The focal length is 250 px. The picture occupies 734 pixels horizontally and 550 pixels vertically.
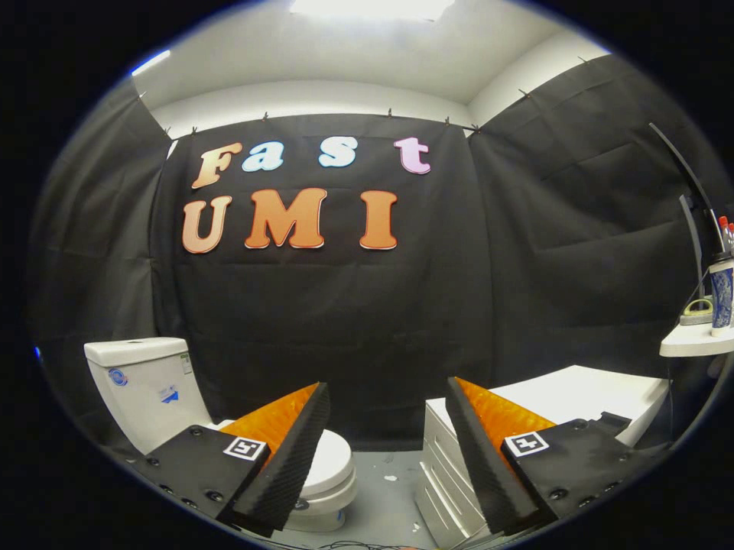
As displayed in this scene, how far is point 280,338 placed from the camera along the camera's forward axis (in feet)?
3.88

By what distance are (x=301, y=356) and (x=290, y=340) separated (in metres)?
0.11

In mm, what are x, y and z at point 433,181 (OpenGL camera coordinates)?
(376, 626, -1295)

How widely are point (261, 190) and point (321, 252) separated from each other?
1.860 ft

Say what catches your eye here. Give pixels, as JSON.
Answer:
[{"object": "white shelf", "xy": [699, 340]}]

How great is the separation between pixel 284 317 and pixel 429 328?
29.23 inches

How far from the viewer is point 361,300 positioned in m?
1.21

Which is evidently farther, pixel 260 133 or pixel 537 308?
pixel 260 133

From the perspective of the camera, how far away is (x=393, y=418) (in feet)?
3.83

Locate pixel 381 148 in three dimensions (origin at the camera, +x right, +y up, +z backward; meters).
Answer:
(0.068, 0.876, -1.302)

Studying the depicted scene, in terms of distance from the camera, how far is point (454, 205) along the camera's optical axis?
1275mm

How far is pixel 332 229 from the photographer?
4.062ft

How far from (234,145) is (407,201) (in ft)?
4.19

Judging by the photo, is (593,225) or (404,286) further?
(404,286)

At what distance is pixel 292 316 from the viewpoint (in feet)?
3.91

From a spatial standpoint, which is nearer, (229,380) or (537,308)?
(537,308)

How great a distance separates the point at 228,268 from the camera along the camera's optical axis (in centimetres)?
119.9

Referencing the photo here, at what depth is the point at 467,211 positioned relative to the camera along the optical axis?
126.9 centimetres
